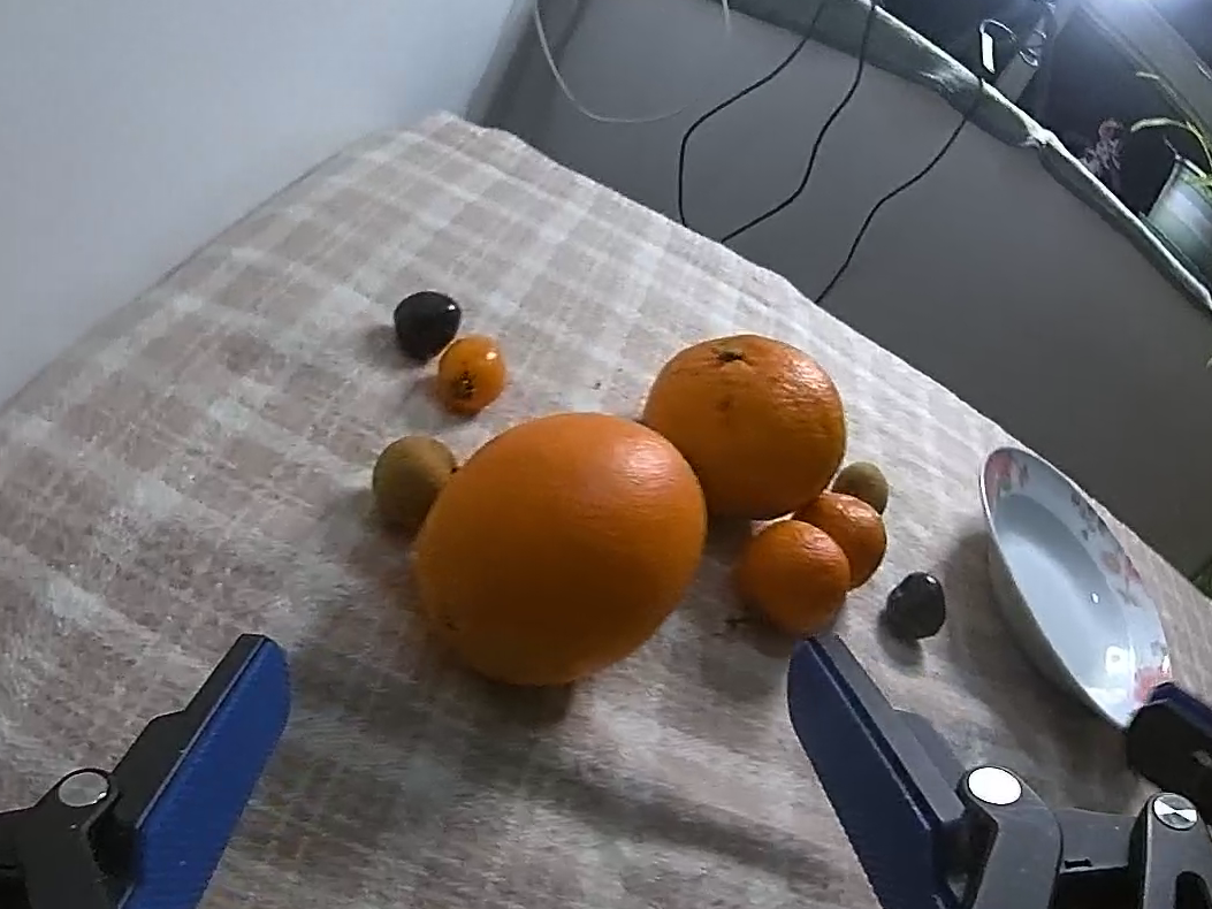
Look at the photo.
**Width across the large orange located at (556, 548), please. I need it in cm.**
I'd say 7.1 centimeters.

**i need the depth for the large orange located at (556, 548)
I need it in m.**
Somewhere near 0.148 meters.

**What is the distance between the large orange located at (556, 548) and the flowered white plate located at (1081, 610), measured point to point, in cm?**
Roughly 34.9 centimeters.

